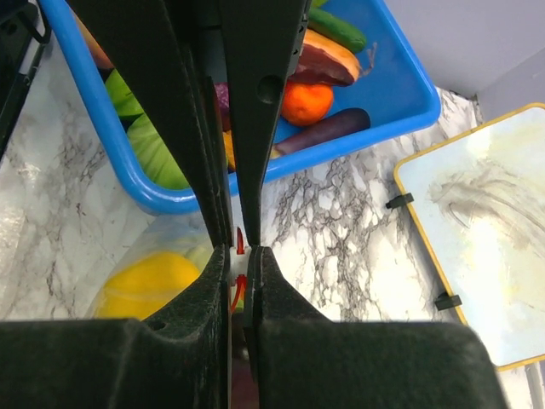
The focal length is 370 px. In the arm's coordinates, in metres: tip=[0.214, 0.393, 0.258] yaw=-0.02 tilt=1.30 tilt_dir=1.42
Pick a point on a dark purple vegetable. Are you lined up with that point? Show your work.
Dark purple vegetable: at (348, 121)
Going straight down, the gripper lands at: (145, 315)
Offset right in the image ≈ 0.226 m
Offset up in the image ≈ 0.251 m
Image right, in the arm's axes = (cos(yaw), sin(yaw)) = (cos(-0.02), sin(-0.02)) = (1.000, -0.020)
Image up, in the arm's axes = (-sin(yaw), cos(yaw)) = (0.020, 1.000)
Move = offset right · image right + offset up · image up = 0.226 · (1.000, -0.020) + 0.251 · (0.020, 1.000) = (0.231, 0.246) m
Target = tip + move = (0.214, 0.393) + (0.231, 0.246) = (0.445, 0.639) m
Length of the move = √(0.231² + 0.246²) = 0.337 m
Lined up (within 0.02 m)? 0.337 ≥ 0.02, so no
